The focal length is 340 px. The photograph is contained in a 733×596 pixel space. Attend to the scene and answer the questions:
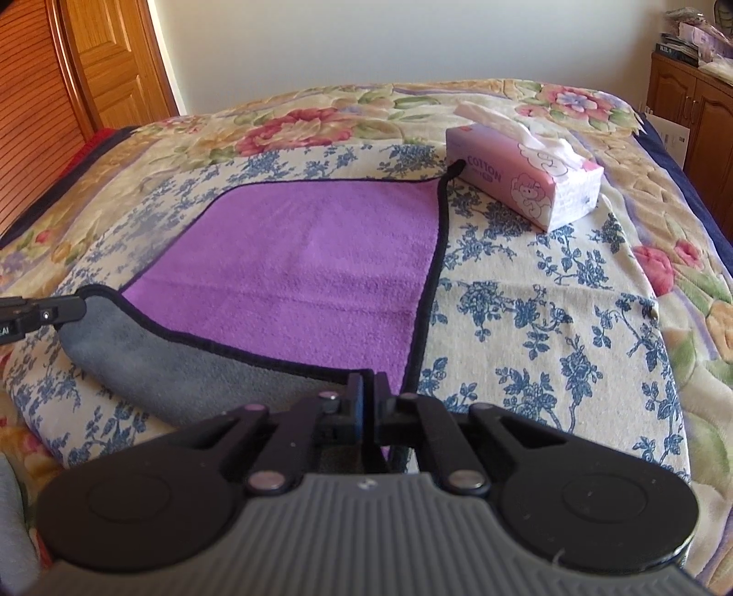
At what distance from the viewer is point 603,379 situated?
17.4 centimetres

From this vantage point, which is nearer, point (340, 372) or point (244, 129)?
point (340, 372)

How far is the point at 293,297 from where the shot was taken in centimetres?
24.8

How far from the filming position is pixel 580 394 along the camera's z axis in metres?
0.171

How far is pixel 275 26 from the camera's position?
1.193m

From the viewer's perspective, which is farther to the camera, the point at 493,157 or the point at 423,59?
the point at 423,59

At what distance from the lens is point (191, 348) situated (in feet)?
0.715

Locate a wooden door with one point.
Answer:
(115, 60)

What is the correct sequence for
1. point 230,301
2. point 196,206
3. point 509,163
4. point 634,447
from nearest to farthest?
point 634,447
point 230,301
point 509,163
point 196,206

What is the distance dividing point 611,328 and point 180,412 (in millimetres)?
288

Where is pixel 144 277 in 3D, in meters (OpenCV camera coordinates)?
(-0.230, -0.024, 0.296)

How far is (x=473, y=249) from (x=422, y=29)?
4.678ft

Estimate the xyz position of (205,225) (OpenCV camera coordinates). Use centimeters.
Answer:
(-18.5, -8.5, 34.9)

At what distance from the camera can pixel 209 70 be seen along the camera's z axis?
1.396m

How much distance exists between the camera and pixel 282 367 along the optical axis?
20.4 centimetres

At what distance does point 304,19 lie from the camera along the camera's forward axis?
1.155 m

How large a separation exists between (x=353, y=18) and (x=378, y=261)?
1499 millimetres

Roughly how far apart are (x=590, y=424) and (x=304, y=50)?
174.8 centimetres
